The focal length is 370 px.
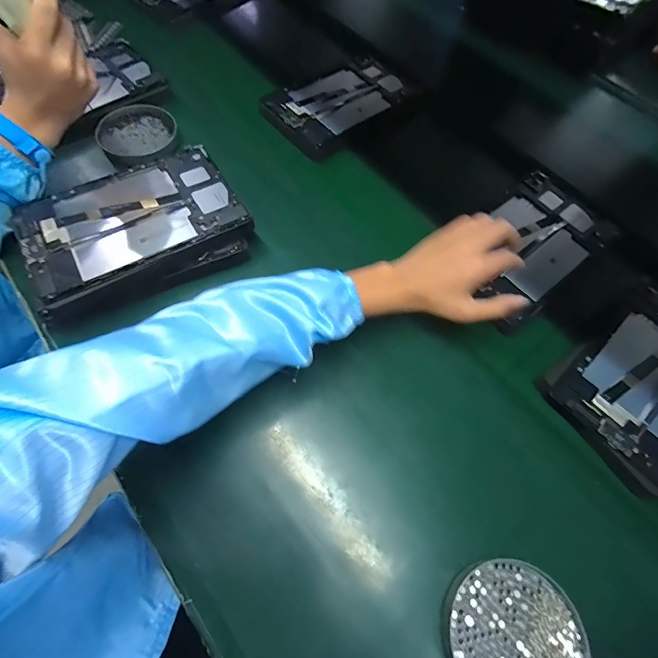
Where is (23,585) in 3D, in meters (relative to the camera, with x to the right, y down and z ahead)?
(-0.163, 0.137, 0.197)

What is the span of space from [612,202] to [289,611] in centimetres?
119.0

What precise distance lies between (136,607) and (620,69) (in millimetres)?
1154

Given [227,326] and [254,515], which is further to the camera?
[254,515]

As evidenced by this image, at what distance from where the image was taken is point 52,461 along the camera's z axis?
211 millimetres

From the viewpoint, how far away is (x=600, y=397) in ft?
1.345

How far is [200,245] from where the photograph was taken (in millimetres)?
438

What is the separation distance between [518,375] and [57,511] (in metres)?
0.455

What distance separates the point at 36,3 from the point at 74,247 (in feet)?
0.771

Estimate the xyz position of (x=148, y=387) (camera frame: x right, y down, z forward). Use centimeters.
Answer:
(-11.9, 3.9, 24.3)

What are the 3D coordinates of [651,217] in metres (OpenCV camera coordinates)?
(0.835, -0.288, 0.957)

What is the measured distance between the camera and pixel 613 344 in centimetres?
43.8

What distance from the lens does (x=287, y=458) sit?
1.244ft

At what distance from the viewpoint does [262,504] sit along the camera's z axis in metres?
0.363

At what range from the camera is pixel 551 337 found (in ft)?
1.552

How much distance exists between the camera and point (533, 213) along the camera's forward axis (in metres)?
0.541

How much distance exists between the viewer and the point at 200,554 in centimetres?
34.2

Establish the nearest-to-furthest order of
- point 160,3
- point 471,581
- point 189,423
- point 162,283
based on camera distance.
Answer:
point 189,423 → point 471,581 → point 162,283 → point 160,3

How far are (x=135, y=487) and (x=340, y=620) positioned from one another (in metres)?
0.227

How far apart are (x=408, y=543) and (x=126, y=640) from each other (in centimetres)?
24.0

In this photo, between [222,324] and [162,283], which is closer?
[222,324]

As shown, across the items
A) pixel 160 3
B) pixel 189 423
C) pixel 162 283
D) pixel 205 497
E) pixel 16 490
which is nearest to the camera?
pixel 16 490

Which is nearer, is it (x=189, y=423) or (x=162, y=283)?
(x=189, y=423)
